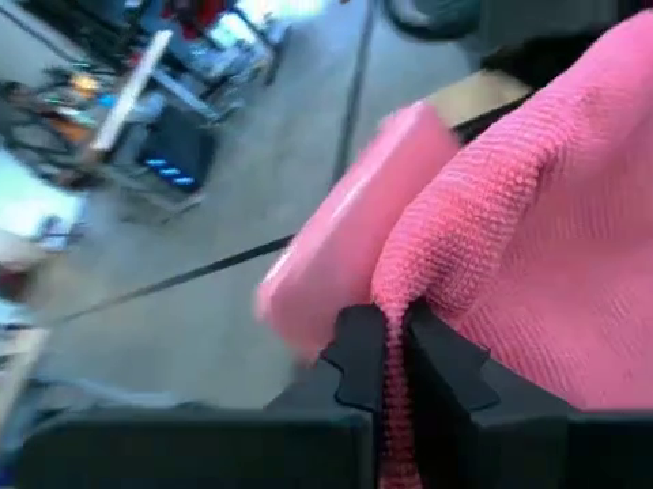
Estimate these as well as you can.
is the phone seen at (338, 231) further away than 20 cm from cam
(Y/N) N
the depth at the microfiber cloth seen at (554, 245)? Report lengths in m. 0.115 m
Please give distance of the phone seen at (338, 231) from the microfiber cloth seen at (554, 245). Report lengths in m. 0.059 m
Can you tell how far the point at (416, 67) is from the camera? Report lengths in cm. 248.4 cm
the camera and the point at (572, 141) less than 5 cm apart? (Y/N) N
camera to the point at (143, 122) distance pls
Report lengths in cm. 390.6 cm
